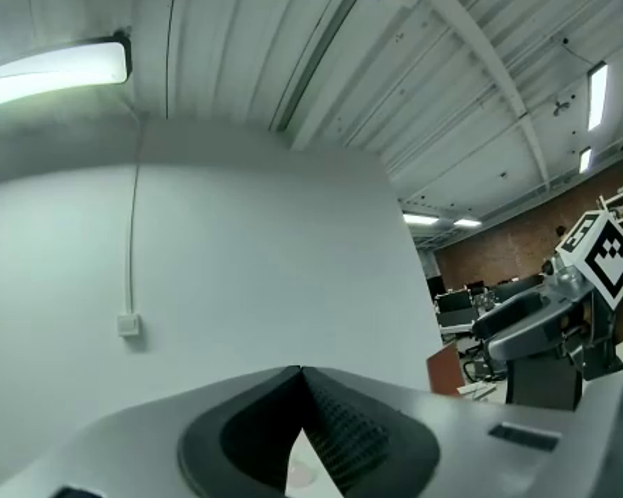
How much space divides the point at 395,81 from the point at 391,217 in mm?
1088

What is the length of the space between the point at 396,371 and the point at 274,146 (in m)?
1.778

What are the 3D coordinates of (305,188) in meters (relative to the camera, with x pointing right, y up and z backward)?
(-0.042, 0.417, -1.436)

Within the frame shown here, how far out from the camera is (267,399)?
0.251 feet

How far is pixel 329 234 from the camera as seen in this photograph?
1373 millimetres

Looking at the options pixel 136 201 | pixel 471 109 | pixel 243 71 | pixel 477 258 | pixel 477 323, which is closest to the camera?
pixel 477 323

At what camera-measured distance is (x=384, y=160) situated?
2234 millimetres

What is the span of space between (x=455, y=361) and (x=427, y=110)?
223.4cm

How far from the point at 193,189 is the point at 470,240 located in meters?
6.683

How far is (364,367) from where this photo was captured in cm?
112.2

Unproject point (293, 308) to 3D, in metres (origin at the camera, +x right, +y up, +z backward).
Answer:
(-0.091, -0.308, -1.073)

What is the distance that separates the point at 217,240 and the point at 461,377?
85.95 inches

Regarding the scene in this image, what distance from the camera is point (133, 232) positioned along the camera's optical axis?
0.833 meters

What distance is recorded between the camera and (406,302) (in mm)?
1485

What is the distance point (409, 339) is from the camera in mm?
1370

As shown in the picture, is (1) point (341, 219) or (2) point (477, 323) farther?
(1) point (341, 219)

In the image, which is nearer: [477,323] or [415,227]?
[477,323]

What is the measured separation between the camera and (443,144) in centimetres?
212.0

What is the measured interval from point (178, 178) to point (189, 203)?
0.606 feet

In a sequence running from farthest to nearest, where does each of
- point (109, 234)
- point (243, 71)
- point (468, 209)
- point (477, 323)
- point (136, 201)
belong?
point (468, 209), point (243, 71), point (136, 201), point (109, 234), point (477, 323)

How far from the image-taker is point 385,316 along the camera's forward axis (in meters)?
1.339

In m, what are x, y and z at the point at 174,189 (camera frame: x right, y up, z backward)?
(-0.733, 0.329, -1.006)

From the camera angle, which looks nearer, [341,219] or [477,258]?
[341,219]
